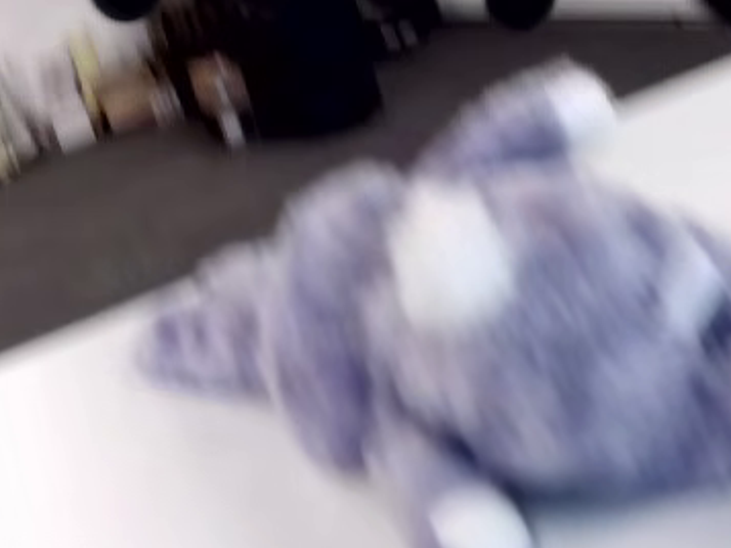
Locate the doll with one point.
column 549, row 328
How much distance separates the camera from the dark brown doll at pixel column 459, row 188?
dark brown doll not found
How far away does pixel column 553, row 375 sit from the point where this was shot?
0.283 m
